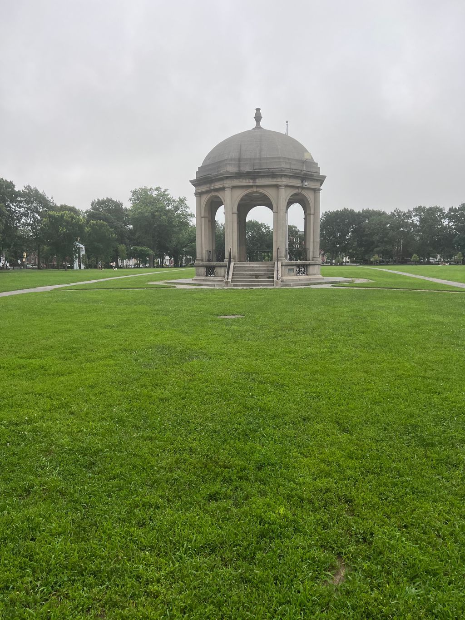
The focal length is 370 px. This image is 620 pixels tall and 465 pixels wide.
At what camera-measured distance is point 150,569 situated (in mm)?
2727

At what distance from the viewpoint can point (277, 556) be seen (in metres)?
2.84

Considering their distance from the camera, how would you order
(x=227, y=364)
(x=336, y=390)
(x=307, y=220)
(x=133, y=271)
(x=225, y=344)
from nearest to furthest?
(x=336, y=390), (x=227, y=364), (x=225, y=344), (x=307, y=220), (x=133, y=271)

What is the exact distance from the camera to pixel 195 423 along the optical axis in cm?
483

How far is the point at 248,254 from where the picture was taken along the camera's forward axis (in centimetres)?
4012

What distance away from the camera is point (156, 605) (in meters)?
2.47

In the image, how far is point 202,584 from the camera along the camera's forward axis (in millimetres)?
2617

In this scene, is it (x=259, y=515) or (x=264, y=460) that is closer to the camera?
(x=259, y=515)

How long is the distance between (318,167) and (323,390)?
24504 mm

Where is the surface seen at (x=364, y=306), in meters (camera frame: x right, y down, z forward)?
(4.90, -0.12, 13.70)

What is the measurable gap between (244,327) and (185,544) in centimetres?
751

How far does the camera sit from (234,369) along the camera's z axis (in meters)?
6.78

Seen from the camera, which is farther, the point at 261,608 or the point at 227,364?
the point at 227,364

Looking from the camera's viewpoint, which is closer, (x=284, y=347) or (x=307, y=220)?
(x=284, y=347)

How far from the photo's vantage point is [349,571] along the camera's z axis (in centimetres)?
272

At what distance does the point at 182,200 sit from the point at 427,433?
77.9 metres

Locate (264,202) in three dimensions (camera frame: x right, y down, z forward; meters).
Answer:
(2.65, -9.02, 31.00)

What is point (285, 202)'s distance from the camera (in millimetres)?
25812

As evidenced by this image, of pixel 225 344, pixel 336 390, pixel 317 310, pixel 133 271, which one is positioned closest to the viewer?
pixel 336 390

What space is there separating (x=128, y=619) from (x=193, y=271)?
45.7 m

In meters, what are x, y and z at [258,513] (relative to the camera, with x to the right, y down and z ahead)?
(0.23, 1.79, 3.25)

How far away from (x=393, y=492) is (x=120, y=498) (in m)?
2.58

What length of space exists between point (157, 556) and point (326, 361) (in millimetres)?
4974
